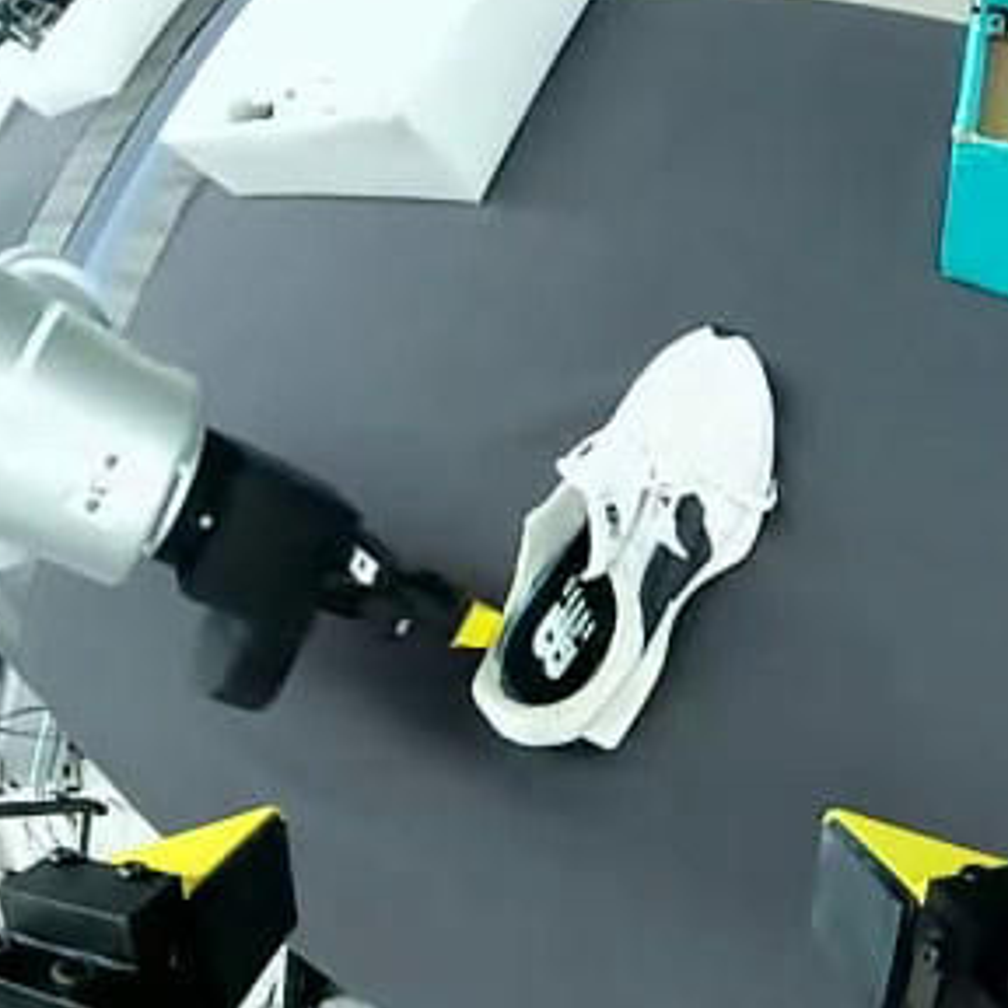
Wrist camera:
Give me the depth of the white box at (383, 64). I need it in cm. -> 51.6cm
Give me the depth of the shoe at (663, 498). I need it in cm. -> 42.1cm
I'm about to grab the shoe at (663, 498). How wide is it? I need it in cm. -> 10.8cm
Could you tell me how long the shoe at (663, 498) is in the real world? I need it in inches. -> 11.0in
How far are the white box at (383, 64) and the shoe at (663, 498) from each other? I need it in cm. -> 45.1cm
